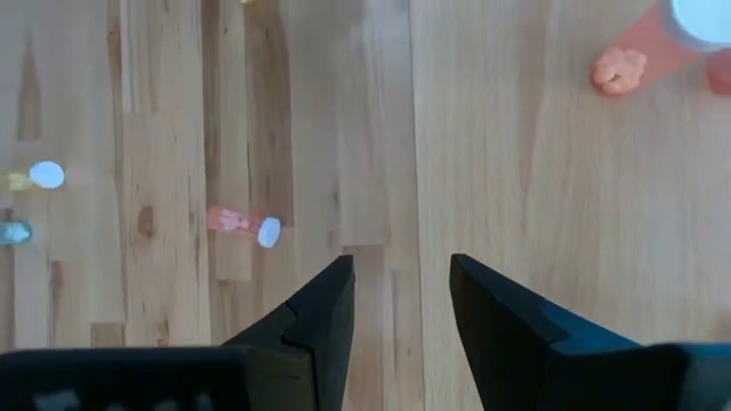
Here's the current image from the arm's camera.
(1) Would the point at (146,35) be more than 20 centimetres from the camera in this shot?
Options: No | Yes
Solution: Yes
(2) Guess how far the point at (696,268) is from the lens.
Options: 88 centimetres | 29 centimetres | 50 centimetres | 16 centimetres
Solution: 16 centimetres
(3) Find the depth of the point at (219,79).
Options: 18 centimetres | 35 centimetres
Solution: 35 centimetres
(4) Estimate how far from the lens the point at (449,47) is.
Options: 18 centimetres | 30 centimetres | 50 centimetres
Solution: 18 centimetres
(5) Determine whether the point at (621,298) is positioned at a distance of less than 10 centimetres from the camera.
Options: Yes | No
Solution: No
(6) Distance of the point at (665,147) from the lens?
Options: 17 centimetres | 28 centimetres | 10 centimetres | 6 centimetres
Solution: 17 centimetres
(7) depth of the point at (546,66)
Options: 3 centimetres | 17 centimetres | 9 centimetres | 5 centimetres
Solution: 17 centimetres
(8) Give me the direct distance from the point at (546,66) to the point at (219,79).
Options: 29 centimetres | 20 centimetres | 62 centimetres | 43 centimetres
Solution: 29 centimetres
